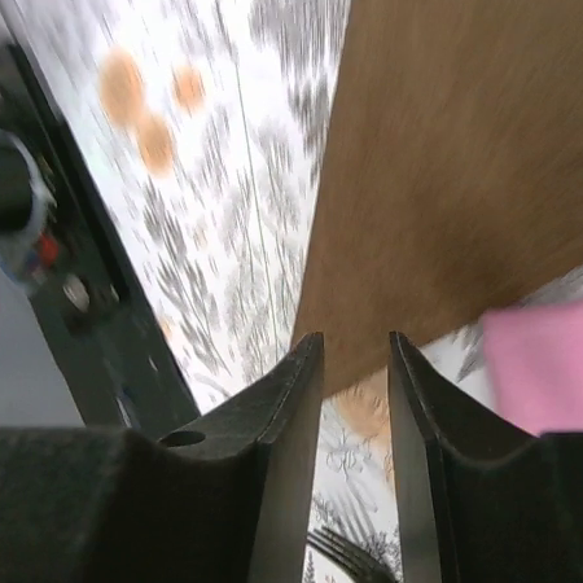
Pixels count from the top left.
The sideways correction needed to align the end effector with the fork at (351, 557) is 2 millimetres to the left.
